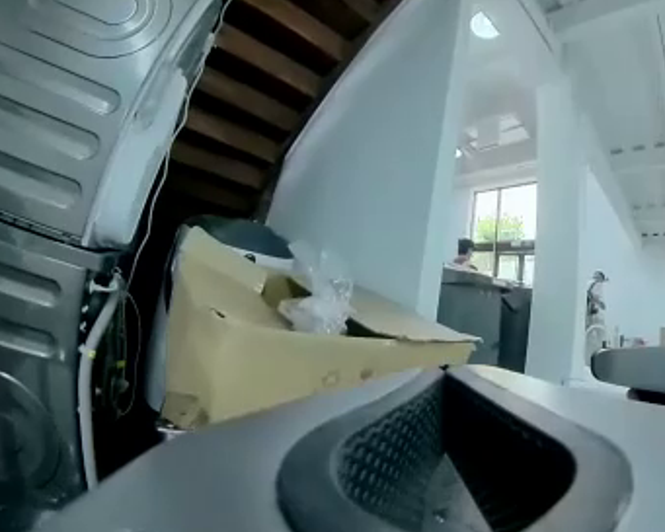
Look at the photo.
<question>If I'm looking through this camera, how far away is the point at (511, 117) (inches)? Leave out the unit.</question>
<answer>86.7</answer>
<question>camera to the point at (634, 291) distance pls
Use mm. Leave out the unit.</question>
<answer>3662</answer>
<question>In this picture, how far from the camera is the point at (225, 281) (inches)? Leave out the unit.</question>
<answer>30.1</answer>
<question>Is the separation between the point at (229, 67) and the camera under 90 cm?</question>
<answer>Nope</answer>
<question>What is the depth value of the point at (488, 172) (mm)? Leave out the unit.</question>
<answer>2969</answer>
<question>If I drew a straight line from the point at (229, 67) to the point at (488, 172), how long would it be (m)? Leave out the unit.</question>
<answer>2.832</answer>
